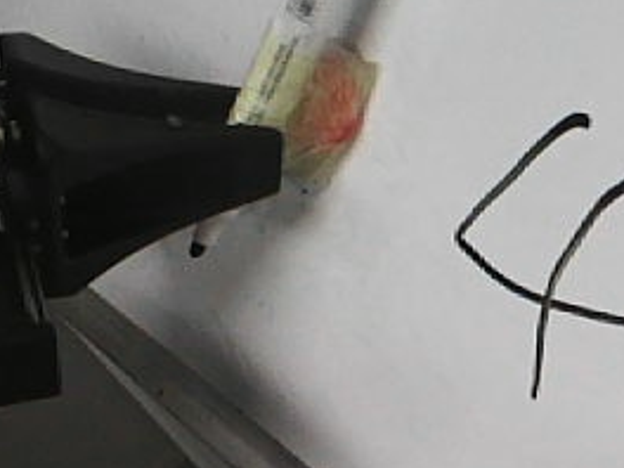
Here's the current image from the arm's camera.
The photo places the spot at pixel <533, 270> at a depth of 29.3 centimeters.
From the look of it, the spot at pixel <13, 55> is 29.5 centimeters from the camera.
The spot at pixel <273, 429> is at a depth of 39.7 centimeters.
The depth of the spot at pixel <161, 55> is 42.8 centimeters.
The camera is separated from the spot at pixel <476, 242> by 30.8 centimeters.
